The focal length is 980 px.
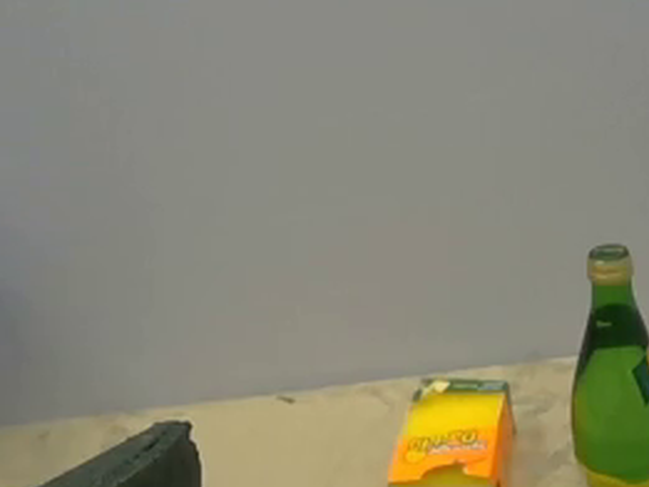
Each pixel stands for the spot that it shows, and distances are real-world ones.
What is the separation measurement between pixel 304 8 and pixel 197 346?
11.96 inches

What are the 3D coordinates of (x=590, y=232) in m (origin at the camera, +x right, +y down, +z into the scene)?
(0.216, -0.010, 0.779)

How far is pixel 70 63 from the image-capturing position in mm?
777

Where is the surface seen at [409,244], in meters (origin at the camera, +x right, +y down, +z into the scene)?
(0.070, 0.001, 0.803)

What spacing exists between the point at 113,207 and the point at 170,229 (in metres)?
0.047

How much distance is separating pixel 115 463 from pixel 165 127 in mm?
681

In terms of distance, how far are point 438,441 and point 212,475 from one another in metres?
0.202

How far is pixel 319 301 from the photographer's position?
83.4 centimetres

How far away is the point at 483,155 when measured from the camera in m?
0.764

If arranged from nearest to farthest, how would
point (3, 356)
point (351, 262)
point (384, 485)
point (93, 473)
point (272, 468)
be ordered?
point (93, 473)
point (384, 485)
point (272, 468)
point (351, 262)
point (3, 356)

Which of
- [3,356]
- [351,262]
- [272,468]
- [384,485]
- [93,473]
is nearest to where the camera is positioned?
[93,473]

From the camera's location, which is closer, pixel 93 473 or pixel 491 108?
pixel 93 473

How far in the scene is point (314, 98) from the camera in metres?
0.764

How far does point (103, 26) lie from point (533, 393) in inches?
16.99

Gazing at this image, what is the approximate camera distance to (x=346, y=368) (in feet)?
2.812

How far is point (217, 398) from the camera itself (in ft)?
2.897

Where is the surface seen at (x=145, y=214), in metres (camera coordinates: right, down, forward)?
(-0.140, -0.021, 0.820)

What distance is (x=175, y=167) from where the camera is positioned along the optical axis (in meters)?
0.800

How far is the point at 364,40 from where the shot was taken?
29.16 inches

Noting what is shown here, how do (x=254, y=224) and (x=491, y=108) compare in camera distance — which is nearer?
(x=491, y=108)

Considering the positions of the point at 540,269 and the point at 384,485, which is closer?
the point at 384,485

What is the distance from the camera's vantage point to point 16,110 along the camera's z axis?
798mm

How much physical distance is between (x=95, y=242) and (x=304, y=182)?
0.592 ft
